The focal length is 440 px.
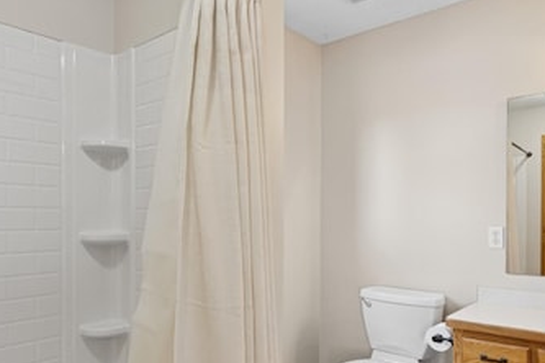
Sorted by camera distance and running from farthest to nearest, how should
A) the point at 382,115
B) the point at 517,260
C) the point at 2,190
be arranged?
the point at 382,115 > the point at 517,260 > the point at 2,190

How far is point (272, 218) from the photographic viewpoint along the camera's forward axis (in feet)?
4.79

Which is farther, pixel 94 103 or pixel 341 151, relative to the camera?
pixel 341 151

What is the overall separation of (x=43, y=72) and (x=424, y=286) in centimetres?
243

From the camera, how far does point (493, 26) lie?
8.96 ft

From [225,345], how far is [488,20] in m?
2.51

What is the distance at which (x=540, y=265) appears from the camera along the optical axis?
8.13 feet

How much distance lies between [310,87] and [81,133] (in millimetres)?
1907

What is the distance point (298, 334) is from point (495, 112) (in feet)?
6.09

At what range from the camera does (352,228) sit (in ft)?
10.3

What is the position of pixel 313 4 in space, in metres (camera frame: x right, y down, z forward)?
(0.23, -1.06, 2.80)

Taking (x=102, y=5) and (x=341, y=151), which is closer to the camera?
(x=102, y=5)

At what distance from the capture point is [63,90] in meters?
1.76

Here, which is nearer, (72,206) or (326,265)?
(72,206)

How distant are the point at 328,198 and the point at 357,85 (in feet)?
2.69

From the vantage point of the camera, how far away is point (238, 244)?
3.79 ft

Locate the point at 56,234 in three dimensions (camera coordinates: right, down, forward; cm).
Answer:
(-88, 22, 169)

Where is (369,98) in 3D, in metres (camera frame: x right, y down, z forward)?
(0.64, -0.55, 3.16)

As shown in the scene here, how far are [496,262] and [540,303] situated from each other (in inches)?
11.4

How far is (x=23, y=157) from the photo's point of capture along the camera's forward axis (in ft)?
5.29

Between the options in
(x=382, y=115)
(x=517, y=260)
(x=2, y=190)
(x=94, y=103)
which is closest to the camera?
(x=2, y=190)

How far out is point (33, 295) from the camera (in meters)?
1.60

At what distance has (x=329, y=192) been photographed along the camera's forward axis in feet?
10.8
